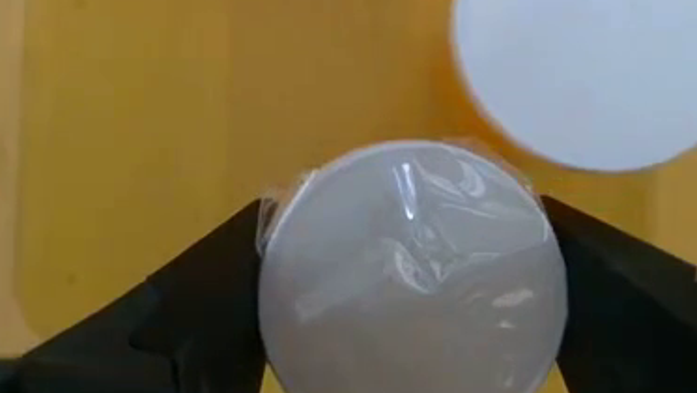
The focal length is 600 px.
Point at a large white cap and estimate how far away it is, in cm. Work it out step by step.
Location: (413, 309)
Edges: (260, 298), (565, 298)
Size in pixels = 565 - 260 = 305 px
Real size ≈ 4.2 cm
Depth = focal length × real size / size in pixels = 600 × 4.2 / 305 = 8.3 cm
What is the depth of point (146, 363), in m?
0.054
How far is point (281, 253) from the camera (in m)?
0.084
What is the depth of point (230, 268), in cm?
7.6
